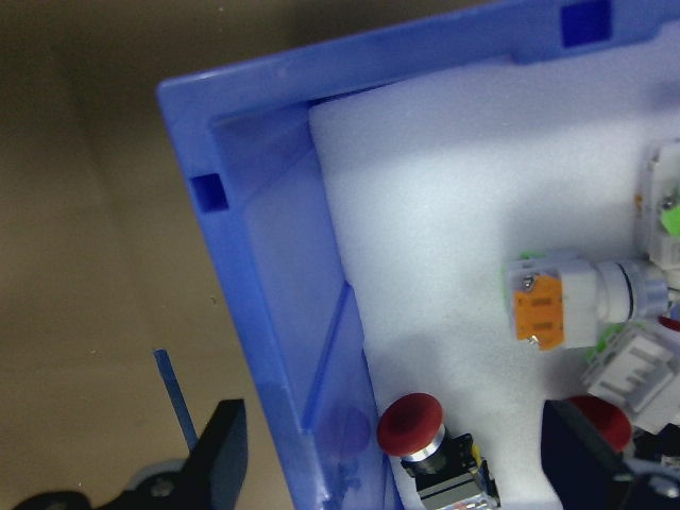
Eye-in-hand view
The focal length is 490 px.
Now determine: pixel (561, 302) or pixel (421, 28), which is farther from the camera? Answer in JSON. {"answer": "pixel (561, 302)"}
Which one's nearer, pixel (560, 449) or pixel (431, 149)? Answer in JSON. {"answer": "pixel (560, 449)"}
Is pixel (352, 318) farther from the camera than pixel (646, 295), or is it the other way around? Answer in JSON. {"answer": "pixel (352, 318)"}
Checking: how far is pixel (387, 352) from my camera right now? Answer in centimeters. Answer in JSON. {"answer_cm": 27.0}
